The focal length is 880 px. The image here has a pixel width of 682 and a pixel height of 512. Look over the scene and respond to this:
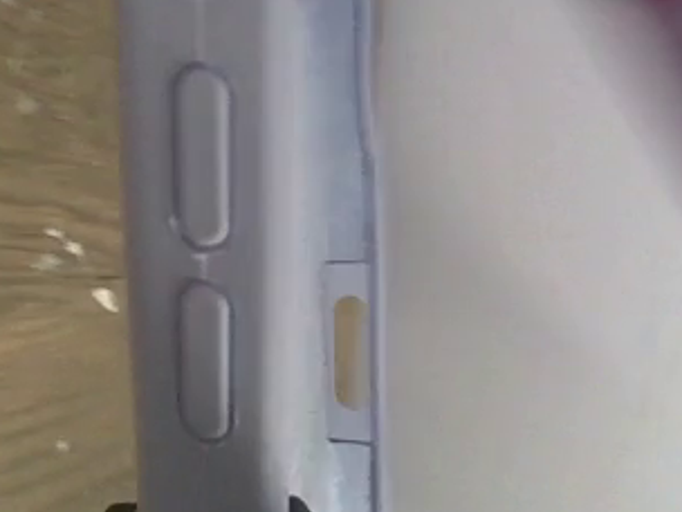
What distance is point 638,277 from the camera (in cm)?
78.2

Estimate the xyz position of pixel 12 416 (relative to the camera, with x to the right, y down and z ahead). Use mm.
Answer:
(-134, 66, 345)

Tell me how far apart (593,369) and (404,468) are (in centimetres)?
19.1

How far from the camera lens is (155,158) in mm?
55

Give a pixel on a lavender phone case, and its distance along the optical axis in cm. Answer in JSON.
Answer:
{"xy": [225, 178], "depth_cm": 5.5}

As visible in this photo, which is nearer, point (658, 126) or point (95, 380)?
point (95, 380)

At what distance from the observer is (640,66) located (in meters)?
0.779

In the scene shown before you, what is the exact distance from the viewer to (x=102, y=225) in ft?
1.295

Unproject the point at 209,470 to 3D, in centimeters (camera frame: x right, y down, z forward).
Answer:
(-0.9, 1.5, 6.1)

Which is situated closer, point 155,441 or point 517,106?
point 155,441

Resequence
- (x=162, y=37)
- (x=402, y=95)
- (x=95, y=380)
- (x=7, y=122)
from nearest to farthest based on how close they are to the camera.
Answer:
1. (x=162, y=37)
2. (x=7, y=122)
3. (x=95, y=380)
4. (x=402, y=95)

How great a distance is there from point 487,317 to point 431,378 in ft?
0.249

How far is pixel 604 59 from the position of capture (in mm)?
787

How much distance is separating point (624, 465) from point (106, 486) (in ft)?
1.671

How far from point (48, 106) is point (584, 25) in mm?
568

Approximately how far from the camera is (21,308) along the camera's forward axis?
34.5 cm

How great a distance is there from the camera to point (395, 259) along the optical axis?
840mm

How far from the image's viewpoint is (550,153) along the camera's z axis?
80.0 centimetres
